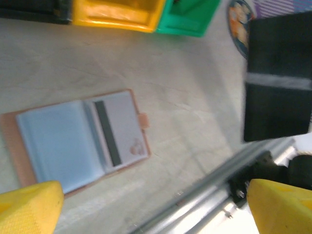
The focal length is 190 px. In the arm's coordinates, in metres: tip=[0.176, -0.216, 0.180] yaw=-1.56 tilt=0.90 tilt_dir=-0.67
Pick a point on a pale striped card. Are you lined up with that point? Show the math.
Pale striped card: pixel (114, 129)
Spot straight below the gripper: (69, 171)
Offset right in the image ≈ 0.052 m
Offset up in the image ≈ 0.051 m
Image right, in the arm's axes = (cos(yaw), sin(yaw)) = (cos(-1.56), sin(-1.56)) = (0.011, -1.000)
Image up, in the arm's axes = (-sin(yaw), cos(yaw)) = (1.000, 0.011)
Move = offset right × image right + offset up × image up = 0.052 × (0.011, -1.000) + 0.051 × (1.000, 0.011) = (0.052, -0.051) m
Goal = tip + move = (0.176, -0.216) + (0.052, -0.051) = (0.228, -0.267) m
Length of the move = √(0.052² + (-0.051)²) = 0.073 m
Lined up (within 0.02 m)? 0.073 ≥ 0.02, so no
